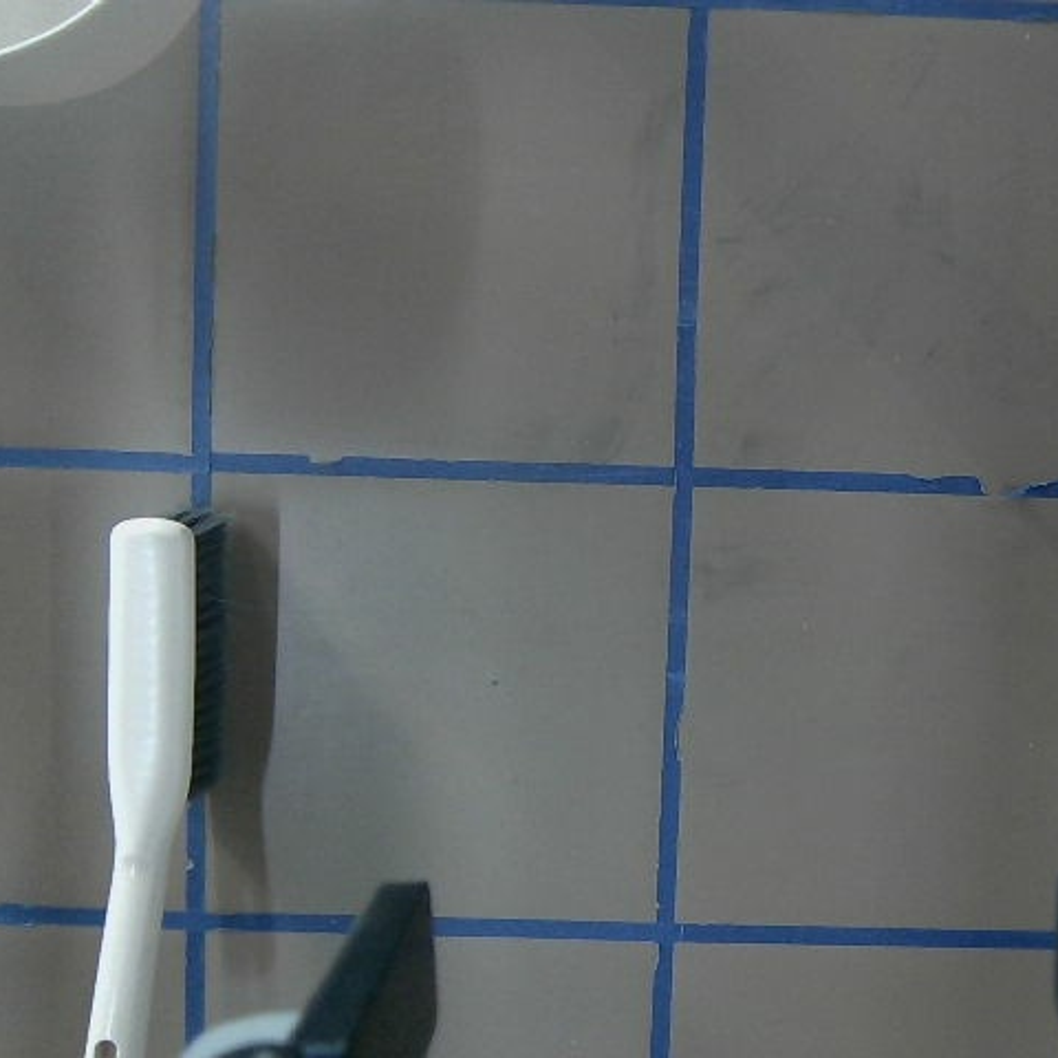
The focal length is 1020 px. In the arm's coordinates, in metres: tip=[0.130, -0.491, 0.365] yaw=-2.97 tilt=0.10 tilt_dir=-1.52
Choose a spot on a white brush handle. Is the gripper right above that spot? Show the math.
White brush handle: at (153, 549)
Going straight down, the gripper lands at: (682, 644)
Error right in the image ≈ -0.241 m
Error up in the image ≈ 0.053 m
Image right, in the arm's axes = (cos(yaw), sin(yaw)) = (cos(-2.97), sin(-2.97)) = (-0.985, -0.171)
Image up, in the arm's axes = (-sin(yaw), cos(yaw)) = (0.171, -0.985)
Move = error right × image right + error up × image up = -0.241 × (-0.985, -0.171) + 0.053 × (0.171, -0.985) = (0.246, -0.011) m
New position = tip + move = (0.130, -0.491) + (0.246, -0.011) = (0.376, -0.502) m
Distance to move = √(0.246² + (-0.011)²) = 0.246 m
Lined up (within 0.02 m)? 0.246 ≥ 0.02, so no
